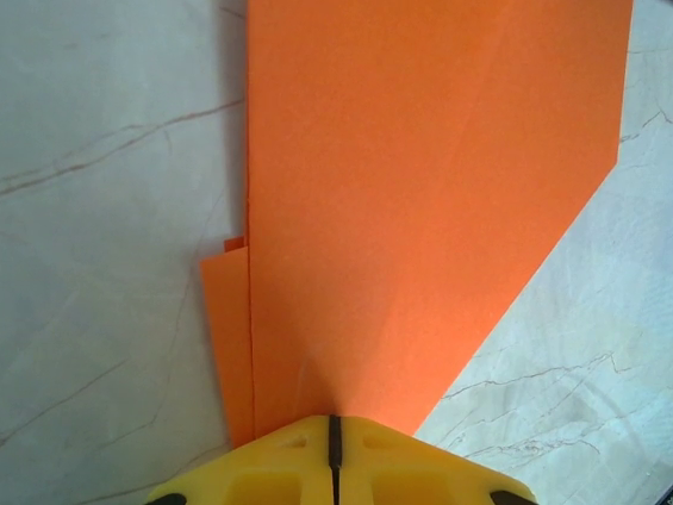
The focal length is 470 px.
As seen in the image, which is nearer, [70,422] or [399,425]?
[70,422]

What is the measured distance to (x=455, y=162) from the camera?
0.303 ft

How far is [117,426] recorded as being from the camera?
0.067 meters

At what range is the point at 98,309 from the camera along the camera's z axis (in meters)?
0.061

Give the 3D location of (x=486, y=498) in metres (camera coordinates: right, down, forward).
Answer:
(0.019, 0.032, 0.059)

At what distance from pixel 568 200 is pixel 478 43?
5.5cm

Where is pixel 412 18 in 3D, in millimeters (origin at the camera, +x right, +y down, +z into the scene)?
(12, -38, 77)

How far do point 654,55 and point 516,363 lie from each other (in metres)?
0.090

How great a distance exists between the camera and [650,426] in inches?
9.29

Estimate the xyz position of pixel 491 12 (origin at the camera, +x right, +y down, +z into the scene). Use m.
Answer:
(0.028, -0.044, 0.087)

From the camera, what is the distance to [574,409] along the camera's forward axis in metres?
0.168

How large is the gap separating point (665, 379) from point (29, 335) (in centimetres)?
26.5

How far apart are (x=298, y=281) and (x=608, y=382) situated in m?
0.159

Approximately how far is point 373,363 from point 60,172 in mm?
65

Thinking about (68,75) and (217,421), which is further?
(217,421)

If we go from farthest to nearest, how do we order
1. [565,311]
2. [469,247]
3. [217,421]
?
[565,311]
[469,247]
[217,421]

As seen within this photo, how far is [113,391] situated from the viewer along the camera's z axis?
0.065 metres

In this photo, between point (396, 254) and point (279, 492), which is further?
point (396, 254)

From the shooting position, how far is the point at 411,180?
0.087 metres

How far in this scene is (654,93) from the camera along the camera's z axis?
0.432ft

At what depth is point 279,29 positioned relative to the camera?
6.3 cm

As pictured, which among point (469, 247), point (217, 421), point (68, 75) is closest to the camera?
point (68, 75)

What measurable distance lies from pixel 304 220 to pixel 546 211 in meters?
0.072
